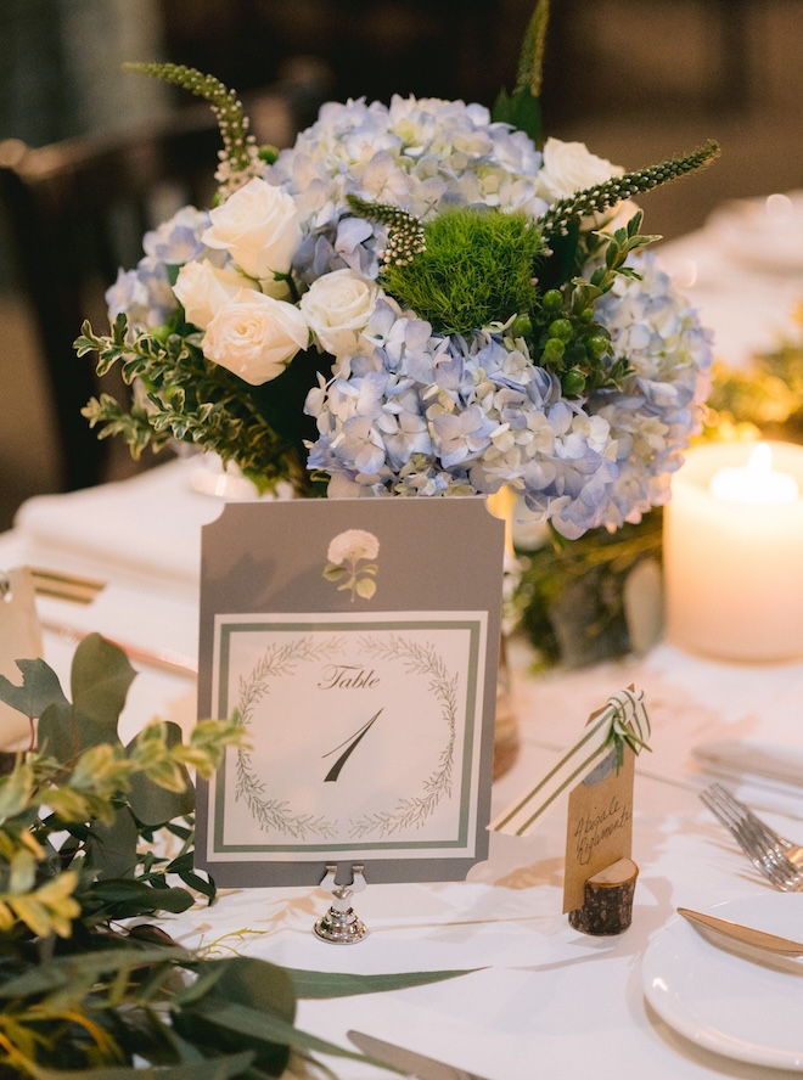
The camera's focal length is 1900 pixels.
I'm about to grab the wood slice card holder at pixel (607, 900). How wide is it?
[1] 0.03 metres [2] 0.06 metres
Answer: 1
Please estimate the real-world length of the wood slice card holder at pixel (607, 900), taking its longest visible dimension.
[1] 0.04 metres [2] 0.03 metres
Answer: 1
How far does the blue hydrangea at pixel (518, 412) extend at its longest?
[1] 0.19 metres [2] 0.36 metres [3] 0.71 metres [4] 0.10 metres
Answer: 1
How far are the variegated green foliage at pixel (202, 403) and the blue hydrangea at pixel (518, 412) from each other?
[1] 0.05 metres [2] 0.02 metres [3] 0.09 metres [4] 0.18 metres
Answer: 4
